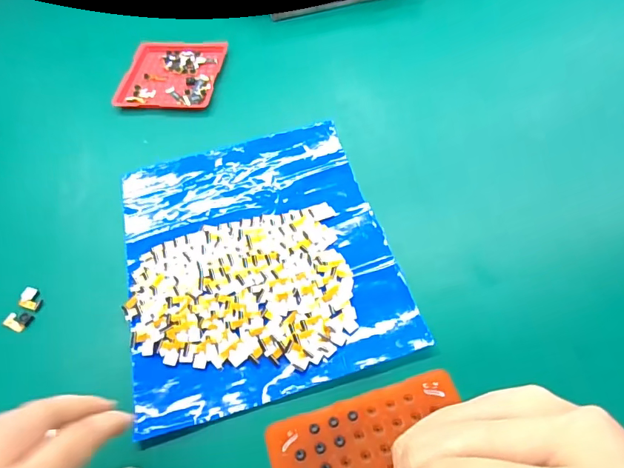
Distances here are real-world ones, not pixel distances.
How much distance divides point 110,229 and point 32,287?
71 mm

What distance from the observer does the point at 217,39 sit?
50.2 centimetres

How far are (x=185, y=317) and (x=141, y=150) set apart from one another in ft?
0.607

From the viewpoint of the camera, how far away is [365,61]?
0.469m

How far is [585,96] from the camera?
42.1 centimetres

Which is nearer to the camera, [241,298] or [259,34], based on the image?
[241,298]

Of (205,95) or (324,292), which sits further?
(205,95)

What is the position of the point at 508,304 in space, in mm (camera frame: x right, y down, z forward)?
(133, 48, 310)

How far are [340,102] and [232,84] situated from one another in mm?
114

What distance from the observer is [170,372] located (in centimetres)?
30.4

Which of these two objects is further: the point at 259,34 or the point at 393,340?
the point at 259,34

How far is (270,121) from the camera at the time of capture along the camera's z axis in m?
0.432

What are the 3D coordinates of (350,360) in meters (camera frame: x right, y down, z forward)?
(0.025, 0.082, 0.298)

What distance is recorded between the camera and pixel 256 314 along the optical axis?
1.049 feet

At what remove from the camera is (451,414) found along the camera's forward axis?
143 millimetres

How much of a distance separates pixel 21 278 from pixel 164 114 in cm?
19.8

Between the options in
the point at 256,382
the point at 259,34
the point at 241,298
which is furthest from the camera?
the point at 259,34

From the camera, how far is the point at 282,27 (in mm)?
507

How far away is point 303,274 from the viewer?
333 mm

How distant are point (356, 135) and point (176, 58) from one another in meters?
0.227

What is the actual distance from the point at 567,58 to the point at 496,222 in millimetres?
222

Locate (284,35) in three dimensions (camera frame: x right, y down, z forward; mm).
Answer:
(-30, -217, 499)

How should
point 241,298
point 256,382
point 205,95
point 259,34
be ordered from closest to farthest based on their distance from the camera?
point 256,382 → point 241,298 → point 205,95 → point 259,34
